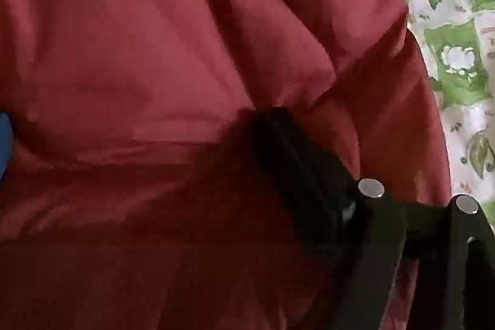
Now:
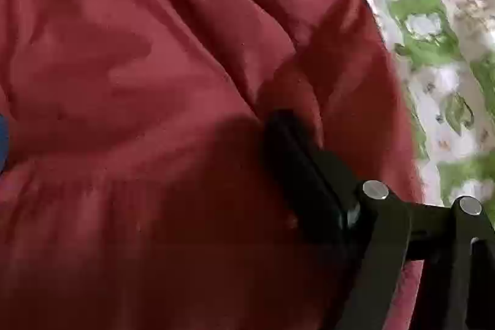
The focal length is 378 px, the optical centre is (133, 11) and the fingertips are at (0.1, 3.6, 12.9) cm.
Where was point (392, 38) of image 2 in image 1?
[428, 70]
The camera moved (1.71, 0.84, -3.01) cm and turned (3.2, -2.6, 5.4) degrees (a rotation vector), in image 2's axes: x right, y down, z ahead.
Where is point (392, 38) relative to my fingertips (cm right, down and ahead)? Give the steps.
In image 1: (428, 70)
Lens distortion: too large to triangulate
Estimated depth ~ 16.5 cm
Right of the camera ~ 13.7 cm
Down from the camera ~ 1.4 cm
Offset = (right, down, depth) - fingertips = (13.7, 1.4, 16.5) - (0.1, 3.6, 12.9) = (13.6, -2.2, 3.6) cm
Is that point where the fingertips would close? no
